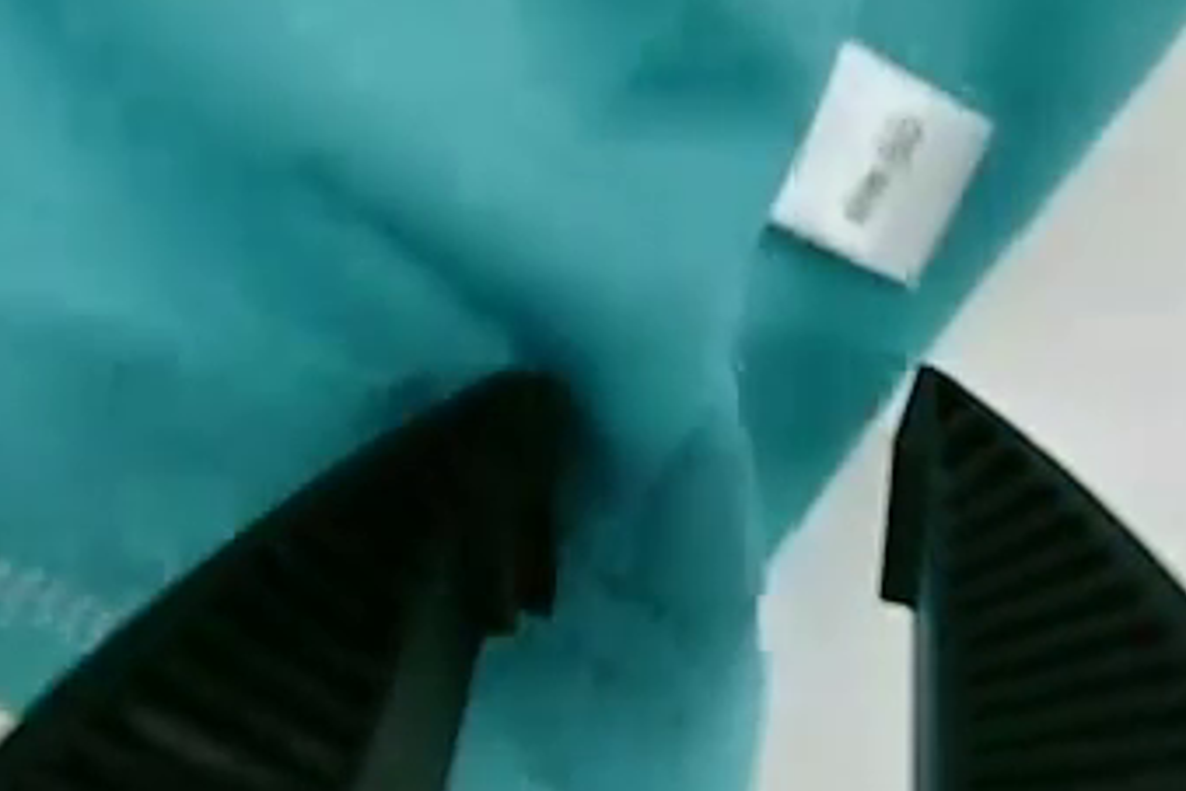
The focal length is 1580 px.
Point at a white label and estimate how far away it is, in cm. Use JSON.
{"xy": [879, 162], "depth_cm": 12.9}
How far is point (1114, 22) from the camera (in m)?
0.124
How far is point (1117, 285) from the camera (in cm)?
13.4
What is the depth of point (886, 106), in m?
0.127
